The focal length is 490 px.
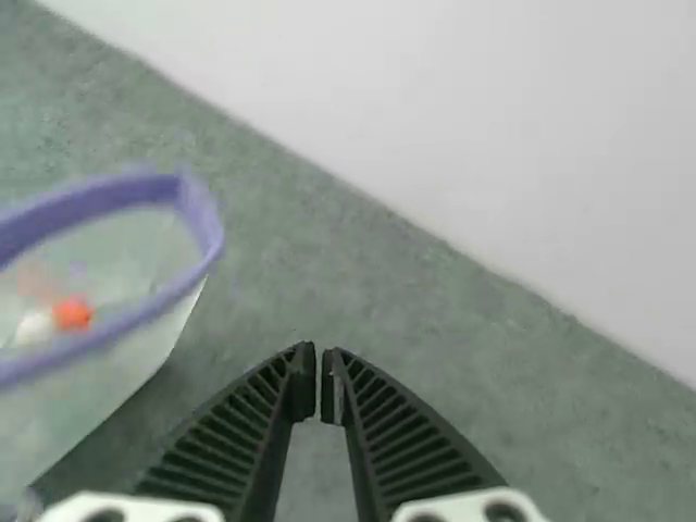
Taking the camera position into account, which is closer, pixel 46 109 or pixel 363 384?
pixel 363 384

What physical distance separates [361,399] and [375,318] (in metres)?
0.28

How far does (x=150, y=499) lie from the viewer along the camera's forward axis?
0.07m

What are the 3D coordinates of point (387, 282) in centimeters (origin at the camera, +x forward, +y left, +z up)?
(40.7, -2.4, -1.7)

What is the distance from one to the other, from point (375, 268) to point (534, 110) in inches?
6.64

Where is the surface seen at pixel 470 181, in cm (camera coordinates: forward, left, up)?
(39.6, -9.1, 6.5)

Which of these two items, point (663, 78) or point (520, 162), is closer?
point (663, 78)

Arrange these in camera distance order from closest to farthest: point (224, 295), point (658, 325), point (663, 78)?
point (663, 78) → point (224, 295) → point (658, 325)

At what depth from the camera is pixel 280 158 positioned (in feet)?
1.44

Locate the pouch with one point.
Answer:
(103,273)

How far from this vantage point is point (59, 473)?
26.8 cm

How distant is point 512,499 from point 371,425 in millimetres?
33

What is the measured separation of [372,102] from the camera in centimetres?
38.1

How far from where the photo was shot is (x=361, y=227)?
16.82 inches

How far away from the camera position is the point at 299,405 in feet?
0.38

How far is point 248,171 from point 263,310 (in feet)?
0.43

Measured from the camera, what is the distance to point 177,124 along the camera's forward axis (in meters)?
0.42

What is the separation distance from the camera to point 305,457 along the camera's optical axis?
31.5cm
